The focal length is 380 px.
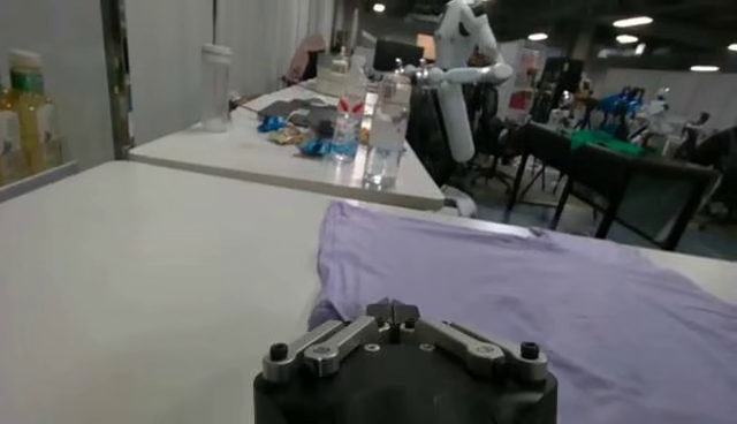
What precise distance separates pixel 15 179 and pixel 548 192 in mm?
4200

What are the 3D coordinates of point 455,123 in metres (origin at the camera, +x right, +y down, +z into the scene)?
(0.506, -0.551, 2.223)

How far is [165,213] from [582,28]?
811.8 cm

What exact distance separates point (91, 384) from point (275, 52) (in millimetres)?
5044

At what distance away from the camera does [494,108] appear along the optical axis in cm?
383.2

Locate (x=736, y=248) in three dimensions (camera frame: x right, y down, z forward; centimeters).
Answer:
(329.0, 27.0, 337.5)

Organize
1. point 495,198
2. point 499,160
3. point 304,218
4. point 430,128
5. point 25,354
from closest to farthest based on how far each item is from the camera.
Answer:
point 25,354 → point 304,218 → point 430,128 → point 495,198 → point 499,160

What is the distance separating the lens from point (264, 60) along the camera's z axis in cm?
422.9

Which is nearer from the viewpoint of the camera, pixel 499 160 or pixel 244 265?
pixel 244 265

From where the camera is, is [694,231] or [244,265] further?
[694,231]

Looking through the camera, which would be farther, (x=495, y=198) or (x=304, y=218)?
(x=495, y=198)

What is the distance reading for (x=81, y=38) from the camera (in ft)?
2.357

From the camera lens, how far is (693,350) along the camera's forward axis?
0.394m

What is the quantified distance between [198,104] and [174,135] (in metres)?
2.122

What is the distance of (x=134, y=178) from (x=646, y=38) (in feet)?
27.510

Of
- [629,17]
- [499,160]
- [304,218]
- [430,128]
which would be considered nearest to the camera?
[304,218]

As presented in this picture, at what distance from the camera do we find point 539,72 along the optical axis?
197.01 inches

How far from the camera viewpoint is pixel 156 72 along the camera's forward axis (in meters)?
2.072

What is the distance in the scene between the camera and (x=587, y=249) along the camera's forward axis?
606 millimetres

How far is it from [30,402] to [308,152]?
0.681 meters

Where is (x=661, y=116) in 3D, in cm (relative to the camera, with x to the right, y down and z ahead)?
(501.9, -173.2, 645.0)

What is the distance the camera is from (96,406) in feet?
0.754

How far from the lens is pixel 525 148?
304.1 centimetres
